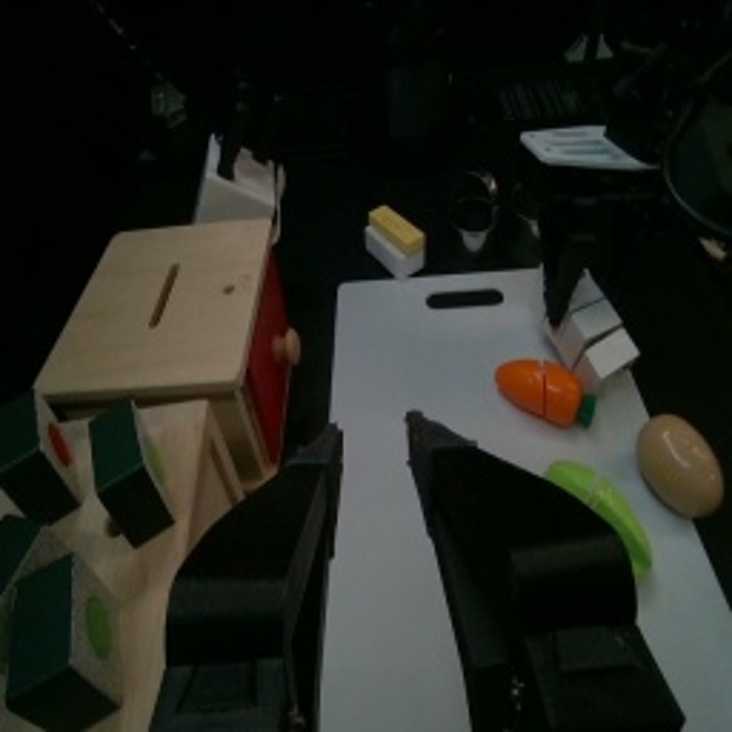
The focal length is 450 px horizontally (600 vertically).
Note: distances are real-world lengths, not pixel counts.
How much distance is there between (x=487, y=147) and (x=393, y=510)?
0.458m

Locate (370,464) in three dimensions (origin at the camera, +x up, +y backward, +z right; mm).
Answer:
(-62, -392, 2)

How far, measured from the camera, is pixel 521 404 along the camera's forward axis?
39.8cm

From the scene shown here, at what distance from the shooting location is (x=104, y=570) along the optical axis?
0.209 m

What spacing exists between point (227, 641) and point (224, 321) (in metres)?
0.278

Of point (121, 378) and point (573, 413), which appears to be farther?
point (573, 413)

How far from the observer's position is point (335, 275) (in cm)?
52.7

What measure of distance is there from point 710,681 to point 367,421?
0.280 m

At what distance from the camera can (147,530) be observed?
0.211m

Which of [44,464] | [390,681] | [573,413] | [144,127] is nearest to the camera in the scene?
[44,464]

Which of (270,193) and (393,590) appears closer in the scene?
(393,590)

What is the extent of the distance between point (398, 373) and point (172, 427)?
0.236 m

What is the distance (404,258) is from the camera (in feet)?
1.638

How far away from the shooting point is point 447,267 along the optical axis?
518 mm

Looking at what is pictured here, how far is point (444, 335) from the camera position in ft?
1.515

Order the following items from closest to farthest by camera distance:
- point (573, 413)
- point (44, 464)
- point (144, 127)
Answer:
1. point (44, 464)
2. point (573, 413)
3. point (144, 127)

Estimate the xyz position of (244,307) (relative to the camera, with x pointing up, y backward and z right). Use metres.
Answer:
(0.035, -0.334, -0.092)

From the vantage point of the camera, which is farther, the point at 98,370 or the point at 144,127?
the point at 144,127

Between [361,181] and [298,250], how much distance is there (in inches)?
5.28

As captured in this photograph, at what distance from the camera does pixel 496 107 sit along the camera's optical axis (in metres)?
0.707

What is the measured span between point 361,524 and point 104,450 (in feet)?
0.687

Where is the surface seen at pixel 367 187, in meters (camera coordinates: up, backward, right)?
(0.189, -0.620, 0.000)

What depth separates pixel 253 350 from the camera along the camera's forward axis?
0.324m
